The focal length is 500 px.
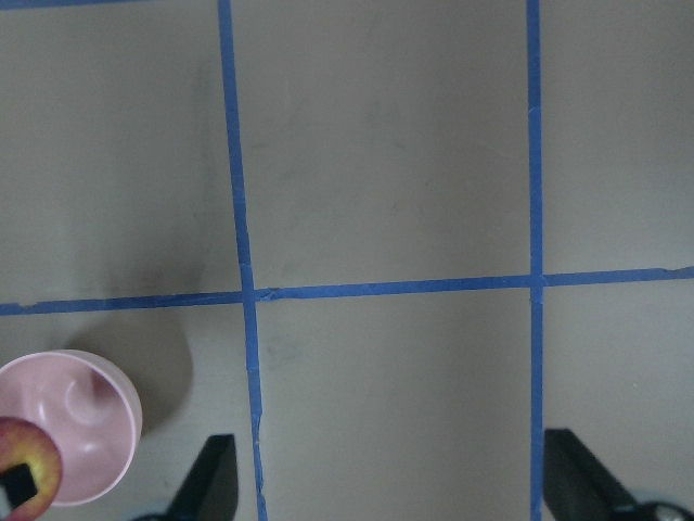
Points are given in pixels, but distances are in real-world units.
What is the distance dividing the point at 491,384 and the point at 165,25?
384mm

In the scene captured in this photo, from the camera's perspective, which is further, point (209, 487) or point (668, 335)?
point (668, 335)

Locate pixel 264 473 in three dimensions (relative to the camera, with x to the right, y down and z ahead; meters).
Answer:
(-0.072, 0.180, 0.429)

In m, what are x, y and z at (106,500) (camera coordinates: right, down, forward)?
(-0.209, 0.207, 0.435)

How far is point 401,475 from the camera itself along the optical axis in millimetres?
429

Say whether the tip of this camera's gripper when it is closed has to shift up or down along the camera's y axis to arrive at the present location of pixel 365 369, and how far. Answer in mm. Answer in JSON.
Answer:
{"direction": "down", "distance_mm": 31}

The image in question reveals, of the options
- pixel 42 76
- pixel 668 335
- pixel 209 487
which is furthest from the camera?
pixel 668 335

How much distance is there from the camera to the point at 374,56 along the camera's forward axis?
15.18 inches

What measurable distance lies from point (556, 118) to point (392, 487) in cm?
33.2

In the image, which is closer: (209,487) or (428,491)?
(209,487)

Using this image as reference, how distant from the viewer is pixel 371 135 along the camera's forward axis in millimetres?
393

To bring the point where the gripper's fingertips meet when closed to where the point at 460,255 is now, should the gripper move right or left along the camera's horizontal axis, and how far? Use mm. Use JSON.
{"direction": "right", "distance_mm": 78}

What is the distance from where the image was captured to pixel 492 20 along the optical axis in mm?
382

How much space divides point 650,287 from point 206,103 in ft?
1.26

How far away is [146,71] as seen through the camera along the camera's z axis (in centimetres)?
38.6

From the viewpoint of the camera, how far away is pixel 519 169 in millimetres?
397

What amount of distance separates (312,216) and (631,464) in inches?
13.51

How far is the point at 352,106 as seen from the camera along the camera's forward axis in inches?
15.37

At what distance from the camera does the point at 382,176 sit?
1.304ft

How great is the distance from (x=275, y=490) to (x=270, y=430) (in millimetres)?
54

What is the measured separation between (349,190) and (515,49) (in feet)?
0.55

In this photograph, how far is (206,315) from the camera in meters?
0.41

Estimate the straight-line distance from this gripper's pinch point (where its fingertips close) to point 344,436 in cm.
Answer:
27.9

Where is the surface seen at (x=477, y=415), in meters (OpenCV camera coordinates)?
(0.108, 0.128, 0.422)

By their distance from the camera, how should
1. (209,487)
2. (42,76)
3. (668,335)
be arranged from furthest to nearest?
(668,335) > (42,76) > (209,487)

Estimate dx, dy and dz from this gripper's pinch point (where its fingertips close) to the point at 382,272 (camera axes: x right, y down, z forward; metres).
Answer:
(0.015, -0.049, 0.247)

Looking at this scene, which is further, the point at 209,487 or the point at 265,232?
the point at 265,232
